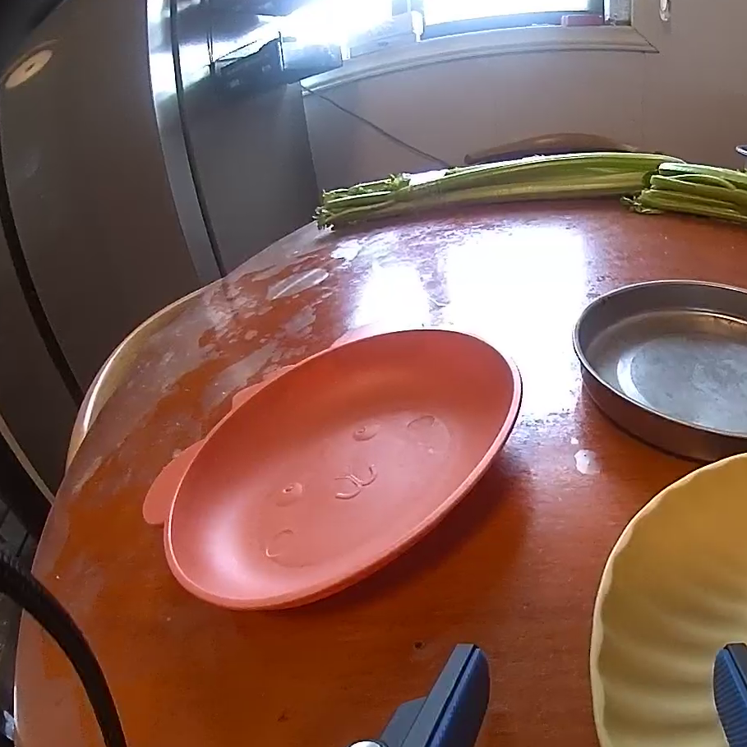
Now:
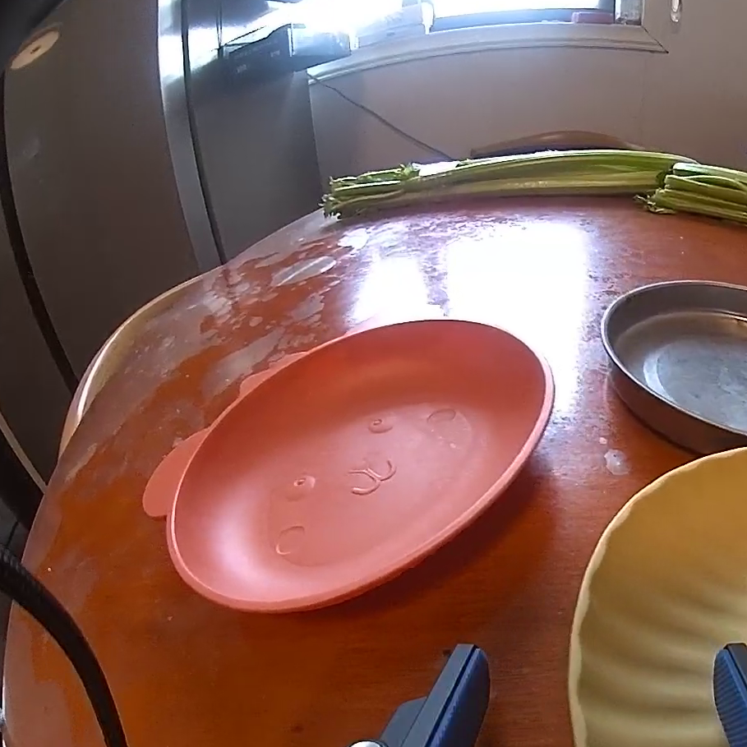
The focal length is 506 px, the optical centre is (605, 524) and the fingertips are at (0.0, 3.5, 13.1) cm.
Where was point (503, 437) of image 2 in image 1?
[475, 440]
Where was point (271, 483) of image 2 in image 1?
[262, 491]
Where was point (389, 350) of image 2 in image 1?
[373, 361]
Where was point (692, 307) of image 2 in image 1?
[668, 307]
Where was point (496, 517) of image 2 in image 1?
[466, 514]
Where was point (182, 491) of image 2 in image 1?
[178, 500]
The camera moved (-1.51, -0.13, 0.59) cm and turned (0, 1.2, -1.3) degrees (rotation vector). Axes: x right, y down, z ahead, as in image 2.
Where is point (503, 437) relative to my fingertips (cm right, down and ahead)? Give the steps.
Same point in image 1: (475, 440)
Lens distortion: small
With the camera's turn undone = (475, 440) rotated by (0, -1.2, 1.3) degrees = (466, 436)
Disparity in x = 466 - 503 = -37 px
Pixels from centre = 466 - 605 = -139 px
Depth = (focal length · move right - pixels from centre · move ahead) / disparity = (506 · (-1.51) - (-139) · 0.59) / (-37) = (-764.06 - (-82.01)) / (-37) = -682.05 / (-37) = 18.4 cm
Right of the camera = (x - centre x) · depth / focal length = (503 - 605) · 18.4 / 506 = -3.7 cm
Down from the camera = (y - centre y) · depth / focal length = (437 - 524) · 18.4 / 506 = -3.2 cm
From the fingertips = (right, down, depth) - fingertips = (-3.7, -3.2, 18.4) - (0.0, 3.5, 13.1) = (-3.7, -6.7, 5.3) cm
Between the fingers? no
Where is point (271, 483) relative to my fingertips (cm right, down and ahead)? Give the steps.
Same point in image 1: (262, 491)
Lens distortion: too large to triangulate
Estimated depth ≈ 16.8 cm
Right of the camera ≈ -13.2 cm
Down from the camera ≈ -1.6 cm
From the fingertips = (right, down, depth) - fingertips = (-13.2, -1.6, 16.8) - (0.0, 3.5, 13.1) = (-13.2, -5.1, 3.7) cm
Between the fingers? no
